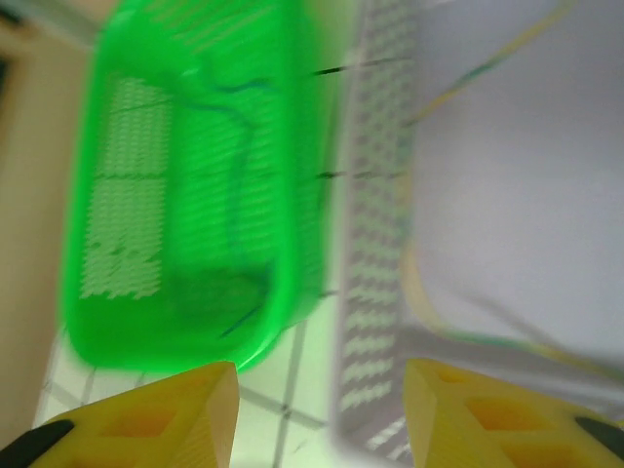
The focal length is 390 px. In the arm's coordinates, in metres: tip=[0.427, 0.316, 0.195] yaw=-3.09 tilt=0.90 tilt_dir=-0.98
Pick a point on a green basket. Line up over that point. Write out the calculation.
Green basket: at (193, 253)
Where the gripper would land: (477, 355)
Gap right in the picture: about -0.268 m
Gap up in the picture: about 0.105 m
Picture right, in the arm's axes = (cos(yaw), sin(yaw)) = (cos(-3.09), sin(-3.09)) = (-0.999, -0.052)
Picture up, in the arm's axes = (-sin(yaw), cos(yaw)) = (0.052, -0.999)
Move = gap right * picture right + gap up * picture up = -0.268 * (-0.999, -0.052) + 0.105 * (0.052, -0.999) = (0.273, -0.091) m
New position = tip + move = (0.427, 0.316) + (0.273, -0.091) = (0.700, 0.225) m
Distance to move = sqrt(0.273^2 + (-0.091)^2) = 0.288 m
Lined up before the move (within 0.02 m)? 0.288 >= 0.02, so no
